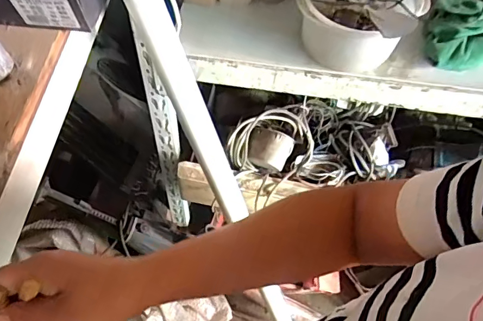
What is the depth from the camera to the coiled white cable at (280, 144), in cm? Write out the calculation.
Edge pixels: (226, 144), (314, 144)
Real size across the view ≈ 19.0 cm
Size in the image = 314 - 226 = 88 px
Focal length ≈ 430 px
Depth = focal length · real size / size in the image = 430 · 19.0 / 88 = 92.8 cm
